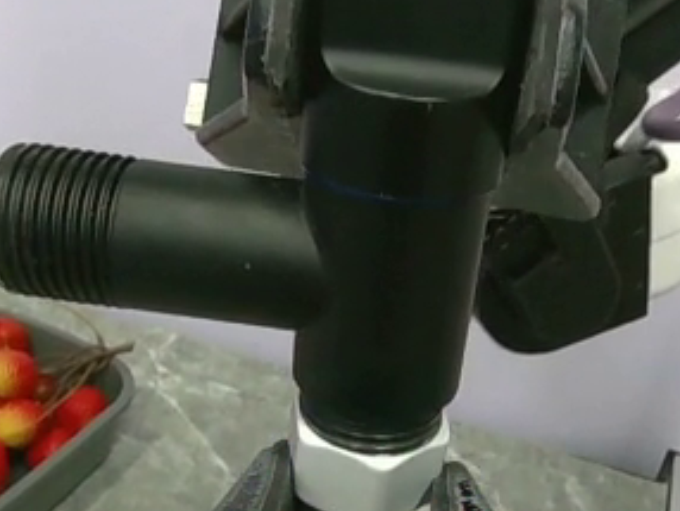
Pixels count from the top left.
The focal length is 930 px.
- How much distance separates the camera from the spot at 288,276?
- It's about 118 mm away.
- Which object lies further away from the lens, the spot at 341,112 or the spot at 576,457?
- My answer is the spot at 576,457.
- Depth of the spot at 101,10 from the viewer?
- Somewhere near 872 mm.
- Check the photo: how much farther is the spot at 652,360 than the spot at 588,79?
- Depth difference is 642 mm.
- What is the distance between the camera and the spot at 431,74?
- 104 mm from the camera.
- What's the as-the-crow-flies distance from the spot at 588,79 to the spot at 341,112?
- roughly 76 mm
